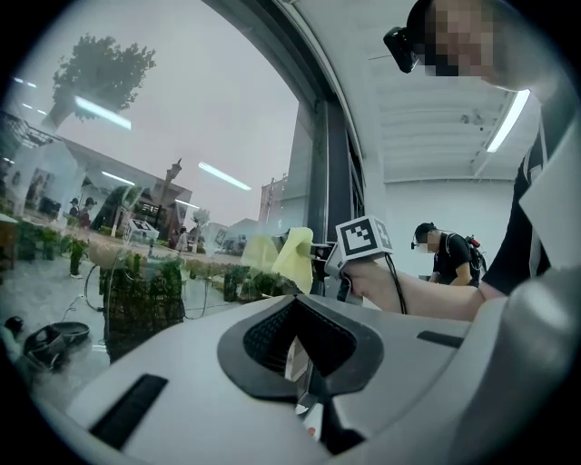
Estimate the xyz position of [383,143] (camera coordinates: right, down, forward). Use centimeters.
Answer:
(131.2, -124.2, 156.5)

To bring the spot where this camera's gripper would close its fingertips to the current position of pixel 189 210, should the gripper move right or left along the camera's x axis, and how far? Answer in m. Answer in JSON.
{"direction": "left", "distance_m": 0.310}

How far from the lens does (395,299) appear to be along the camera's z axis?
0.177 metres

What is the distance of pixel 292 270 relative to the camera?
303 mm

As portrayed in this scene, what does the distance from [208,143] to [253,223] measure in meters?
0.334

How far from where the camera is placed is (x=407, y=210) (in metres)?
2.017

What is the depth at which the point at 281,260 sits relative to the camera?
28.6 cm

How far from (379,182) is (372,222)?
1631mm

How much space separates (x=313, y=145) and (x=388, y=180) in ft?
6.943

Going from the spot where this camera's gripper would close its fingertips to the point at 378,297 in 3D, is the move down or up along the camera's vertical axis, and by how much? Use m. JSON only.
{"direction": "down", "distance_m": 0.062}

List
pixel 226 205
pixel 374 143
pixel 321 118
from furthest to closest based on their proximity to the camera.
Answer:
pixel 374 143, pixel 321 118, pixel 226 205

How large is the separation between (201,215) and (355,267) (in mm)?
428

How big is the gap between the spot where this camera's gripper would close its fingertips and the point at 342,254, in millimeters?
128

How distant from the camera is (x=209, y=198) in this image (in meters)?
0.394

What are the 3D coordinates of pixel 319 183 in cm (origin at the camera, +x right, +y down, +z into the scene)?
(14.9, -25.3, 73.6)

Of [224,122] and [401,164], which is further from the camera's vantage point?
[401,164]

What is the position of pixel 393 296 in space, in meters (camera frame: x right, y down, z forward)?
(0.164, 0.110, 0.180)

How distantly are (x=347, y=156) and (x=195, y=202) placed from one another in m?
0.773

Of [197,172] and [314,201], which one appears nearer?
[197,172]

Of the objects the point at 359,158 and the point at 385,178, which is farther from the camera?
the point at 385,178

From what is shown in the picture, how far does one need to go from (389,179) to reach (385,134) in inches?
37.35

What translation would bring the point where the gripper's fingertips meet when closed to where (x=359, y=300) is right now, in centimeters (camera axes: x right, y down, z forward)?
(11.8, 8.1, 11.7)

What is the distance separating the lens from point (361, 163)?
3.712ft

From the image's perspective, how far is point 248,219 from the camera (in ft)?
1.657

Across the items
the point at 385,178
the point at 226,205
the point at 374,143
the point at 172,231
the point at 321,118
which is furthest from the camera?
the point at 385,178

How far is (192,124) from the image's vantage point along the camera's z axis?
0.326 metres

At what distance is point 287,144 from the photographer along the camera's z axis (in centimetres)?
69.0
